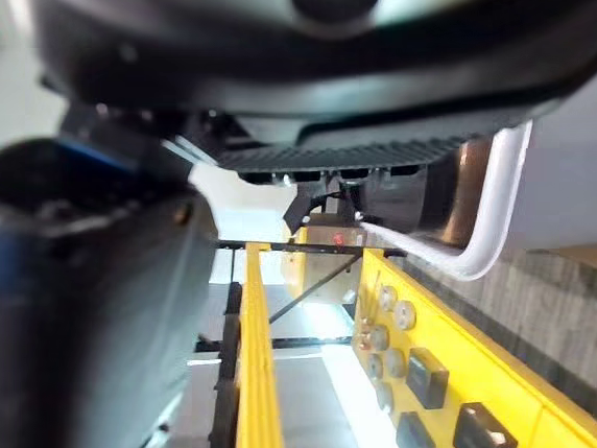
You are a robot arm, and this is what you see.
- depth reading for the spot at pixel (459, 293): 109.2 centimetres
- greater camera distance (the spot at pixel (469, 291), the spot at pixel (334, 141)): the spot at pixel (469, 291)
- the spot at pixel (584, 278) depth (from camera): 71.8 centimetres
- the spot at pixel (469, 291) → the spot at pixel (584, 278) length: 35.9 centimetres
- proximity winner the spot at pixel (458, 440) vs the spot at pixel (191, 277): the spot at pixel (191, 277)
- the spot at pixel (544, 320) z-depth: 79.7 centimetres
